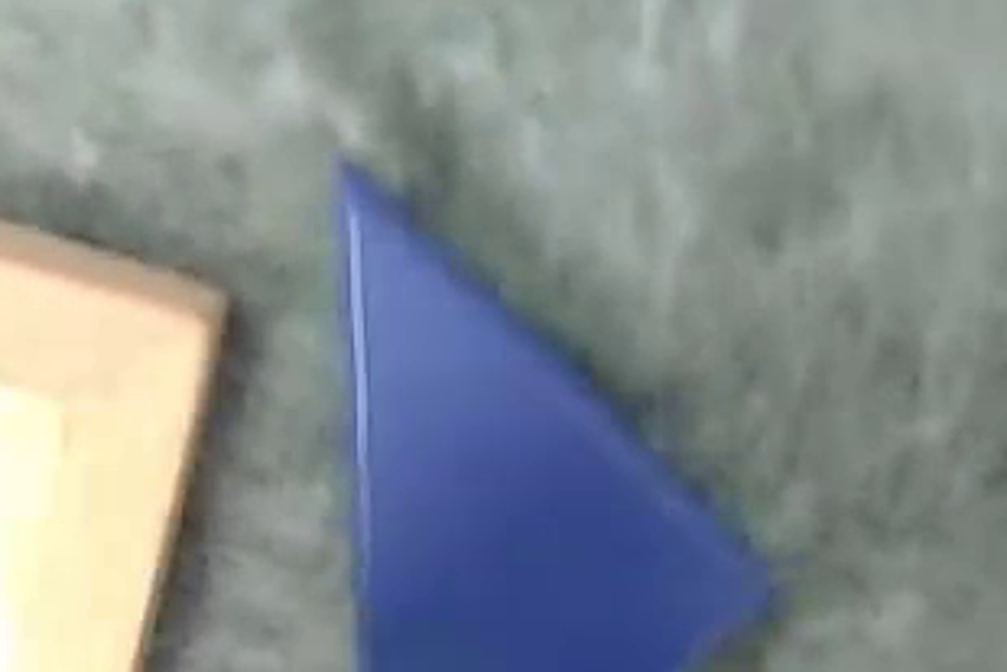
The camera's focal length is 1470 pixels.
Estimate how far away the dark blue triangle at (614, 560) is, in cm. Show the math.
True span: about 3.4 cm
Endpoints: (355, 563), (761, 559)
Apparent span = sqrt((761 - 355)^2 + (563 - 559)^2) = 406 px
Distance = focal length * true span / apparent span = 1470 * 3.4 / 406 = 12.3 cm
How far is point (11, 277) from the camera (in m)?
0.11
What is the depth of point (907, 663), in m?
0.14
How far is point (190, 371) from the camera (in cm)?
11.7
